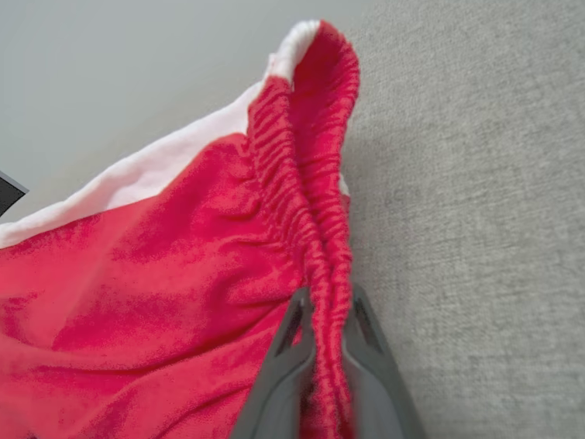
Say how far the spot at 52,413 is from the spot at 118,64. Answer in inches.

24.5

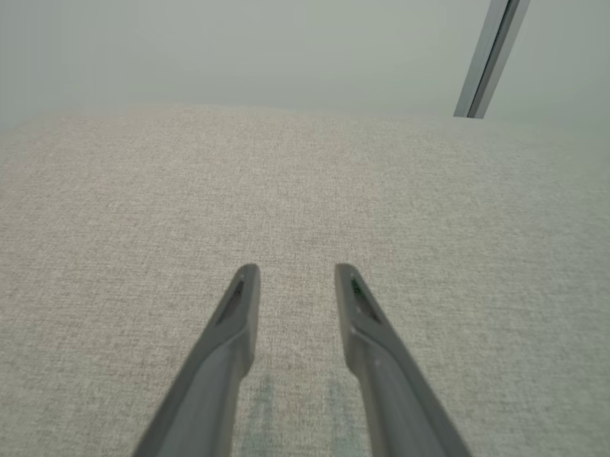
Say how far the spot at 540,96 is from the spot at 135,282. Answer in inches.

28.9

